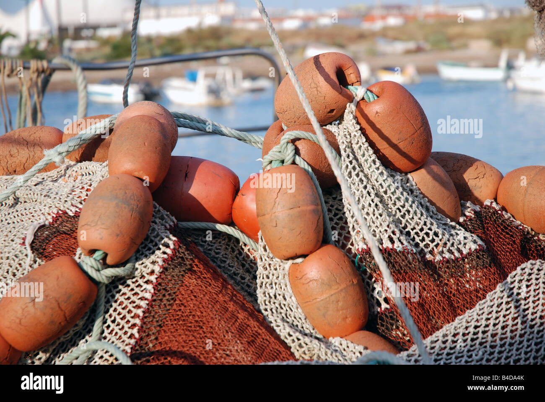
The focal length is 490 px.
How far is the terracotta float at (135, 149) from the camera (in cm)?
203.1
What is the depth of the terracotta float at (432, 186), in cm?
227.5
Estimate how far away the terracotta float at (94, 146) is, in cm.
251.2
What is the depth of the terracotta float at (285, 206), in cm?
186.4
